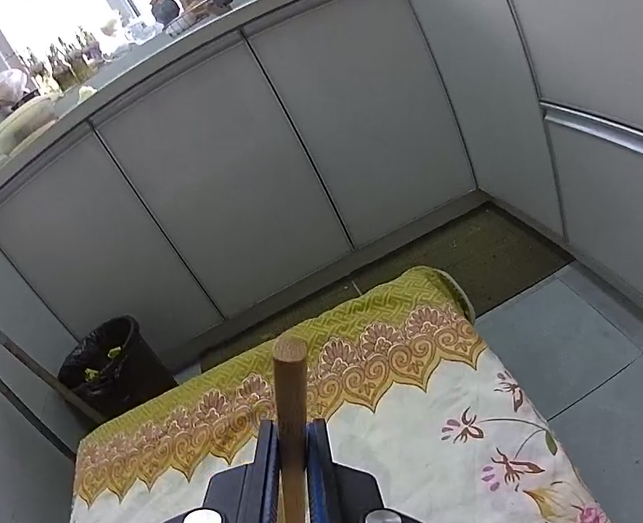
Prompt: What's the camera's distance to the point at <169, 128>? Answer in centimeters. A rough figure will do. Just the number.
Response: 96

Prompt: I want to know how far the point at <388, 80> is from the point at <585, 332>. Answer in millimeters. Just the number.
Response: 718

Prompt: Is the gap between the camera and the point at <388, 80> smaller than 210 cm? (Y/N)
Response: Y

